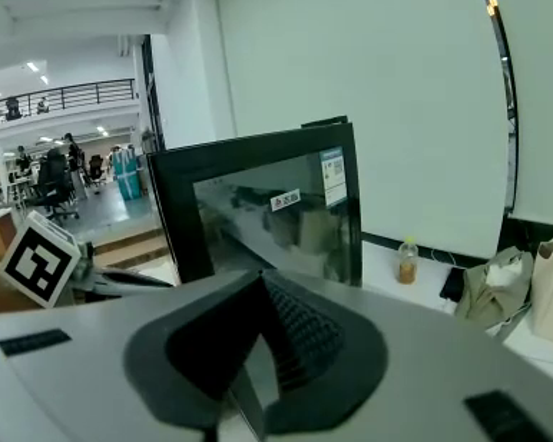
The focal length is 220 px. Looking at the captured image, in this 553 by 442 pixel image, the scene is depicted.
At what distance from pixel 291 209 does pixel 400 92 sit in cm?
72.7

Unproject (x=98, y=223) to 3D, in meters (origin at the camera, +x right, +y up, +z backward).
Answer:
(-2.269, -0.161, -2.322)

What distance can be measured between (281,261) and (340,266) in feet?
0.556

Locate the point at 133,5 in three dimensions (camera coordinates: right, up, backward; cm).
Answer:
(-167.3, 239.4, -136.3)

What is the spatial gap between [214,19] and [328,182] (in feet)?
6.287

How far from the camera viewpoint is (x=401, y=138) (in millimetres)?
763

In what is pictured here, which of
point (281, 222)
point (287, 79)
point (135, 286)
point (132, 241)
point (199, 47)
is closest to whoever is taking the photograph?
point (135, 286)

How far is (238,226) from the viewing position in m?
0.313

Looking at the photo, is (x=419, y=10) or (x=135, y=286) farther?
(x=419, y=10)

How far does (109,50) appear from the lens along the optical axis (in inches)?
162.05

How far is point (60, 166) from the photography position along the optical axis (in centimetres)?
224.6

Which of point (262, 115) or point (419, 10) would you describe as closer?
point (419, 10)

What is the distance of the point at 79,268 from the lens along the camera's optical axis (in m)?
0.178

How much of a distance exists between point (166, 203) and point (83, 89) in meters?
8.001

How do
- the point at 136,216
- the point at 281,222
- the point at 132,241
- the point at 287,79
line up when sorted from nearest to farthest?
the point at 281,222 → the point at 287,79 → the point at 132,241 → the point at 136,216

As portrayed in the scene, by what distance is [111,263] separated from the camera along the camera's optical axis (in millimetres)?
1789

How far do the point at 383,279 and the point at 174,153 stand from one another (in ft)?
3.110

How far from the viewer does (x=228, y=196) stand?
0.964ft

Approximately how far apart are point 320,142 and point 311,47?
0.879m

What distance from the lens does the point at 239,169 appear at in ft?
0.962

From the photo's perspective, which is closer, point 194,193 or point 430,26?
point 194,193

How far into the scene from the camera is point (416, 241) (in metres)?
0.896

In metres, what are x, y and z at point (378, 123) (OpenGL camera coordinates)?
(0.445, 0.391, -0.809)
